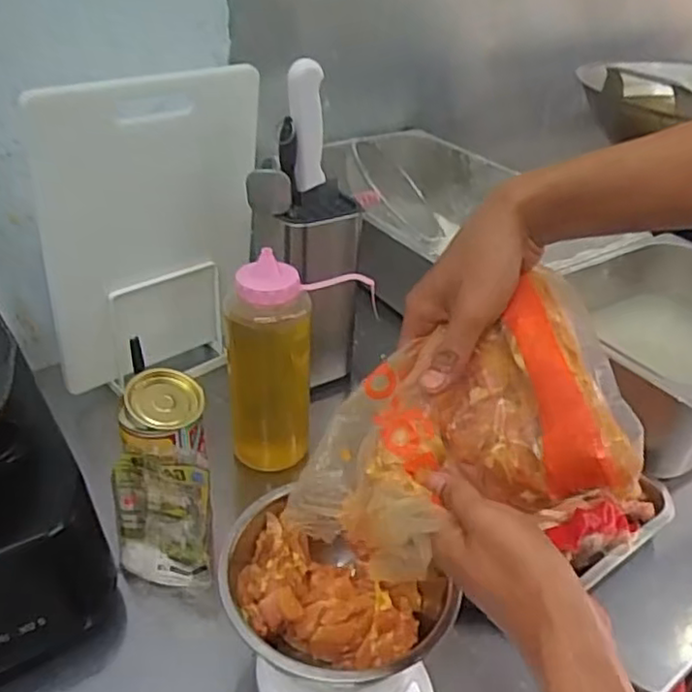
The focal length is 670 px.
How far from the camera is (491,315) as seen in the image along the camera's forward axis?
1.443 ft

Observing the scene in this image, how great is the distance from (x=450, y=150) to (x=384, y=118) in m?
0.155

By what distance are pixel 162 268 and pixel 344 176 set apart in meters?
0.552

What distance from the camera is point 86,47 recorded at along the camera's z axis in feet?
2.724

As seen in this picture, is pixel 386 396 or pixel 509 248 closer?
pixel 509 248

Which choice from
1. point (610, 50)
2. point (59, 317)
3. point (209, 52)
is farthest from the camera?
point (610, 50)

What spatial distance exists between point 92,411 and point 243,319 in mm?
302

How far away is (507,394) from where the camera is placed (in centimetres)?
43.4

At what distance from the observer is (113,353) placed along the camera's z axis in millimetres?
808

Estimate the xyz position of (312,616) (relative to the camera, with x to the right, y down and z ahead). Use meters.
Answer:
(-0.025, 0.199, 0.491)

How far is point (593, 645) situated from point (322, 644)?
22.5cm

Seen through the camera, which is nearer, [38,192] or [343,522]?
[343,522]

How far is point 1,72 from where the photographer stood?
80.1cm

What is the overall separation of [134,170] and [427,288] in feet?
1.337

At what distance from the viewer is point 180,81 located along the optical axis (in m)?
0.671

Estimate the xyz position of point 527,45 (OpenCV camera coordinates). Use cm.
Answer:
(39.1, -64.7, 144.1)

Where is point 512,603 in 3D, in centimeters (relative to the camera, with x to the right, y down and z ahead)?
(8.5, 13.2, 34.3)

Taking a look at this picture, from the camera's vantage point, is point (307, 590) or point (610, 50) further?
point (610, 50)

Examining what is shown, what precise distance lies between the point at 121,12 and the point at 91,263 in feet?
1.077

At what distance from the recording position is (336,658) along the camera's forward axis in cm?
49.3

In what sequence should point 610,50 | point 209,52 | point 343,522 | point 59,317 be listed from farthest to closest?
point 610,50
point 209,52
point 59,317
point 343,522

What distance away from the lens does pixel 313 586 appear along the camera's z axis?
512 millimetres

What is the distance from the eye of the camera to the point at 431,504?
402mm
